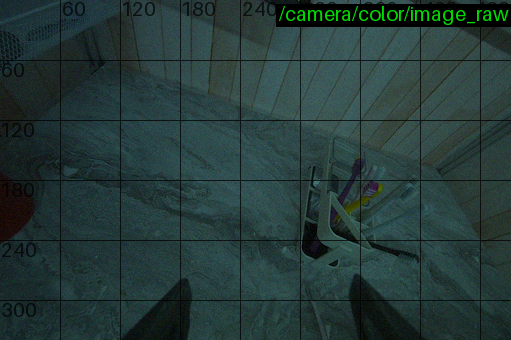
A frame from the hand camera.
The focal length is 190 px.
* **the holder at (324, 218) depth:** 294 mm
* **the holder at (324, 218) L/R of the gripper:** Right
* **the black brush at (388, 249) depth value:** 258 mm
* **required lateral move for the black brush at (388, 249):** Right
